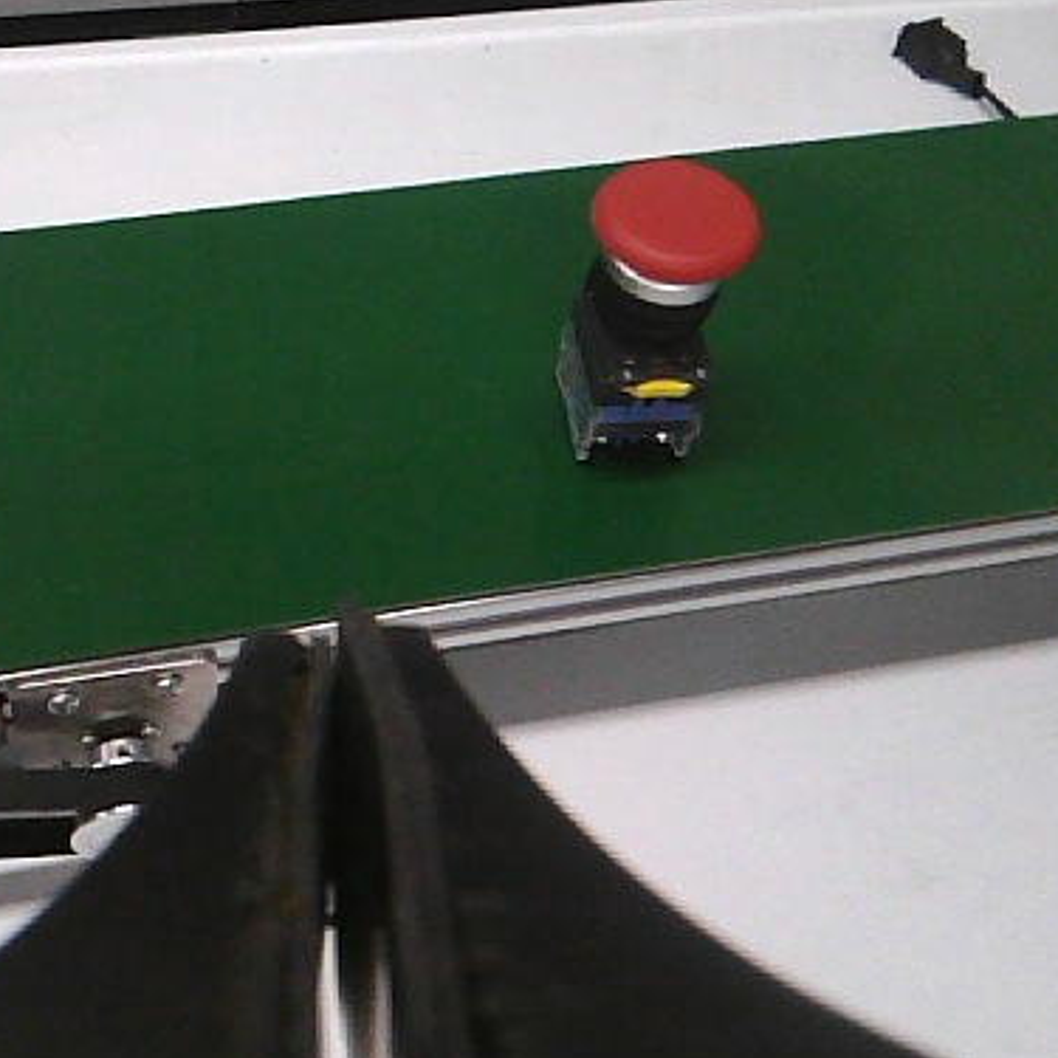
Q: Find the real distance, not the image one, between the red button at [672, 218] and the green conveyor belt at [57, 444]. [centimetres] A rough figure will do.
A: 17cm
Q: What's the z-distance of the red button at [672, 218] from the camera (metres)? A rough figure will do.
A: 0.31m
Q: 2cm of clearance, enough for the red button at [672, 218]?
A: no
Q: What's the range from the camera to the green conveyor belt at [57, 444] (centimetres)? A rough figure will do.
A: 37cm
